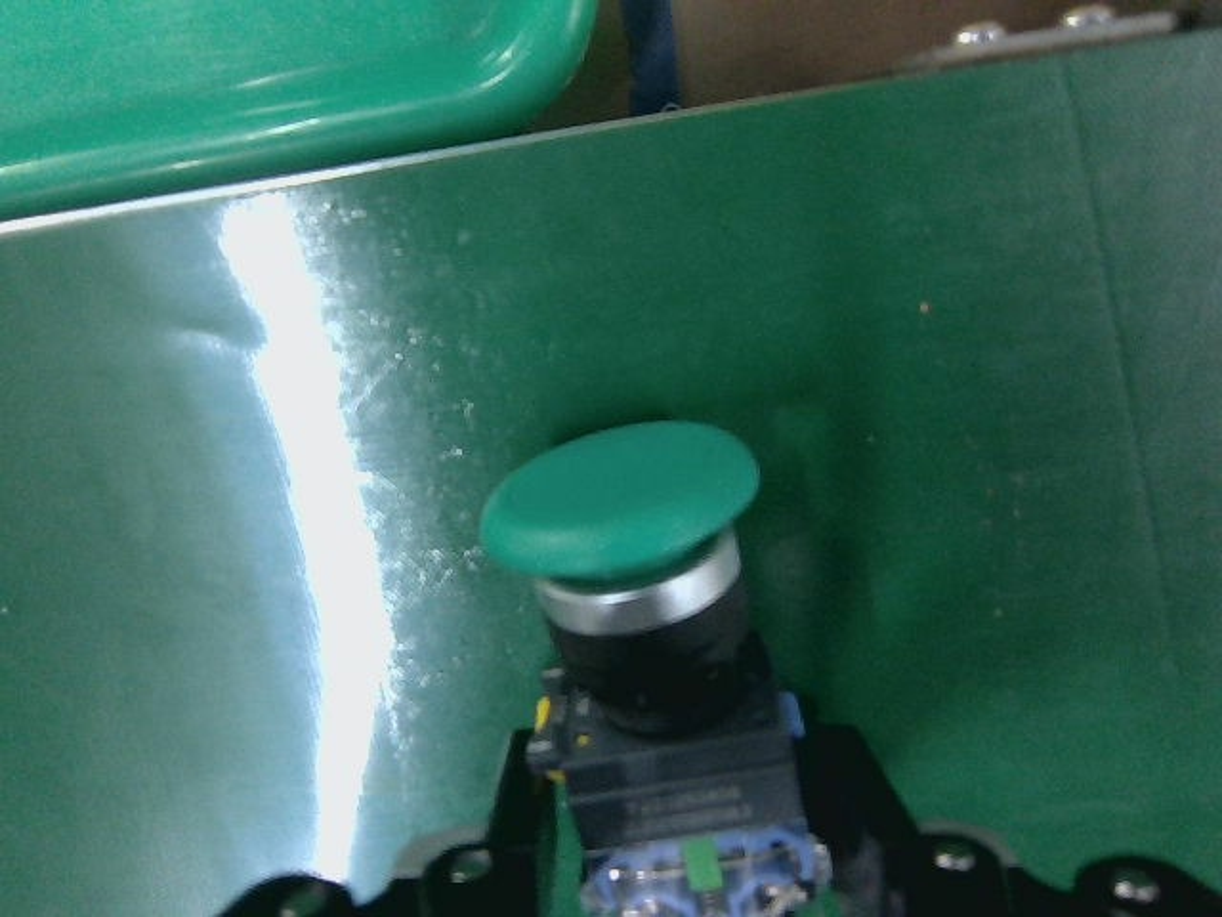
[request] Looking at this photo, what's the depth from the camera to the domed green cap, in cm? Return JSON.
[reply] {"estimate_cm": 11.4}
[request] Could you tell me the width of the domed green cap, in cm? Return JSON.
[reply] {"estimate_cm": 3.8}
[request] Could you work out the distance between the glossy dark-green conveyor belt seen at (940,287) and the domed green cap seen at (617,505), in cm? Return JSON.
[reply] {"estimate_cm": 5.6}
